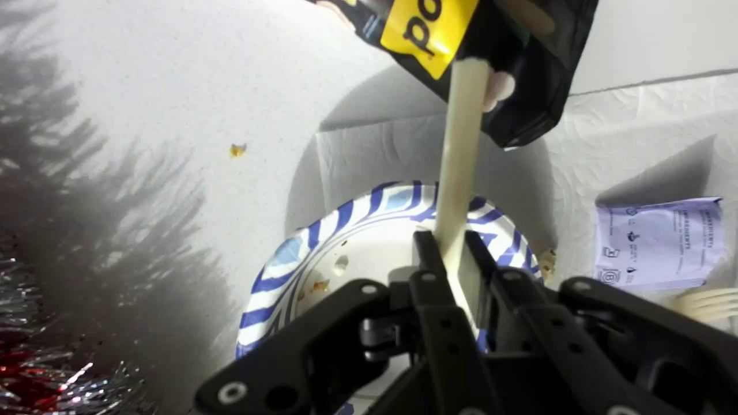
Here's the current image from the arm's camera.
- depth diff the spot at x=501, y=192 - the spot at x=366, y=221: 0.03 meters.
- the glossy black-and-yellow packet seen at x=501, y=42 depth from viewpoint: 0.16 meters.
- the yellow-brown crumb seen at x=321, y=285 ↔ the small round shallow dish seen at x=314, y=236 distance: 0.05 meters.
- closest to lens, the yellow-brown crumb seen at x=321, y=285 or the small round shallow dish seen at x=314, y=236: The small round shallow dish.
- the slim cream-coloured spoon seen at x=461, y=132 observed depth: 0.14 meters.
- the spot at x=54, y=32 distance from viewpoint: 0.17 meters.
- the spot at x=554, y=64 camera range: 0.17 meters.
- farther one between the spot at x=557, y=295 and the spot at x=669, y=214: The spot at x=669, y=214.
